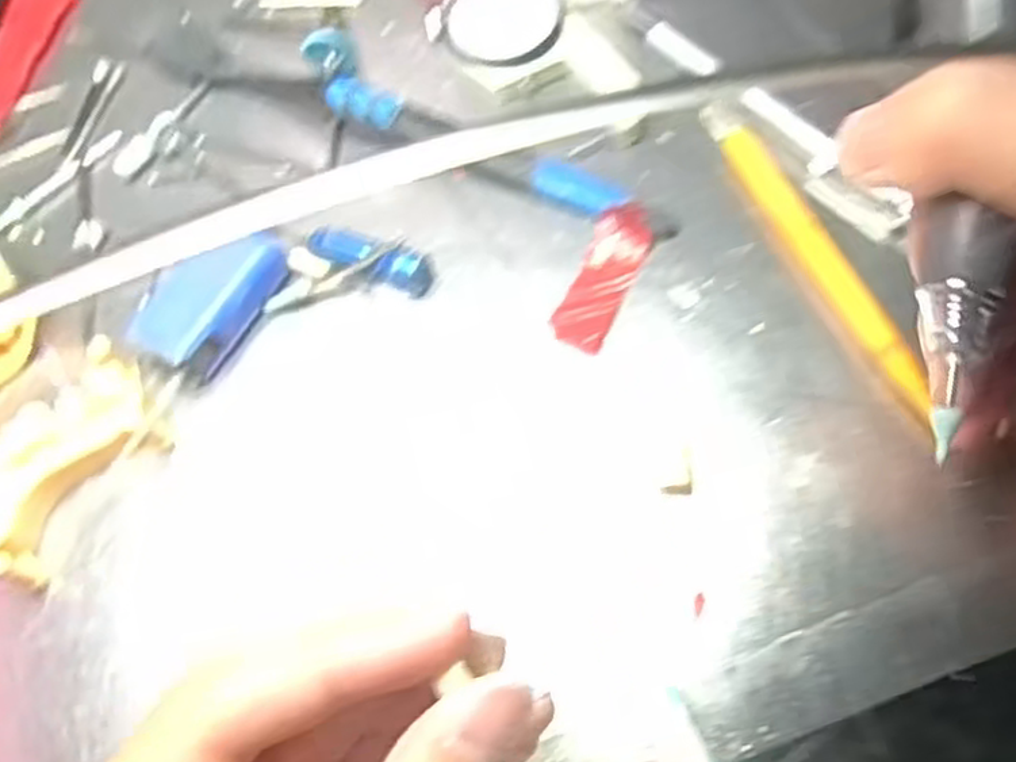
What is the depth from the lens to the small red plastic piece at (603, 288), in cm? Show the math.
Edges: (638, 205), (571, 347)
Real size parallel to the image plane ≈ 4.6 cm
Apparent size = √((638 − 571)² + (347 − 205)²) = 157 px
Focal length ≈ 910 px
Distance = focal length × real size ÷ apparent size = 910 × 4.6 ÷ 157 = 26.7 cm
